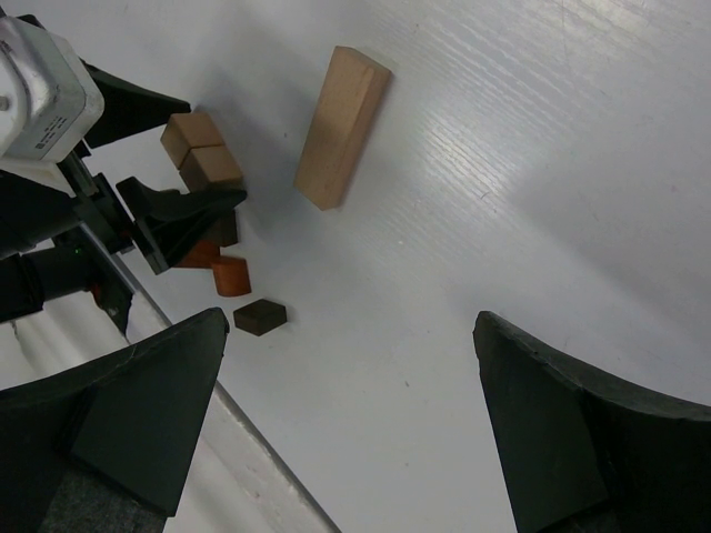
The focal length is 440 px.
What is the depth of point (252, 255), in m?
0.352
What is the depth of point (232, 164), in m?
0.328
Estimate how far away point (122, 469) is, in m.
0.089
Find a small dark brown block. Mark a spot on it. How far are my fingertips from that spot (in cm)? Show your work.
Where the fingertips would meet: at (348, 318), depth ≈ 14.9 cm
Small dark brown block: at (260, 317), depth ≈ 33.0 cm
Ahead = object depth − fingertip depth = 33.0 − 14.9 = 18.1 cm
Right of the fingertips ≈ -7.3 cm
Down from the fingertips ≈ 2.1 cm
Total distance = √(ahead² + right² + down²) = √(18.1² + (-7.3)² + 2.1²) = 19.6 cm
